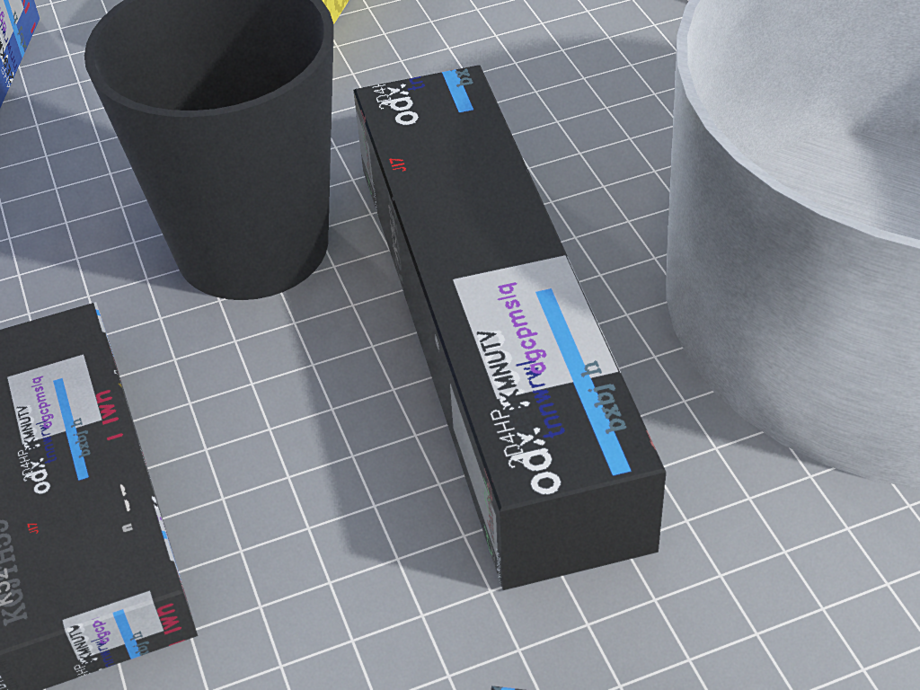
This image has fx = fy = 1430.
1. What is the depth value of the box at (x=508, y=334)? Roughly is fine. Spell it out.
sixteen inches
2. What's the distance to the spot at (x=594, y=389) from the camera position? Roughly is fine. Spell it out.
sixteen inches
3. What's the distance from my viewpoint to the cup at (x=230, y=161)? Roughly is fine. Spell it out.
seventeen inches
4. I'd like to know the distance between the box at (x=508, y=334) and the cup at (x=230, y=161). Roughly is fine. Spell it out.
four inches
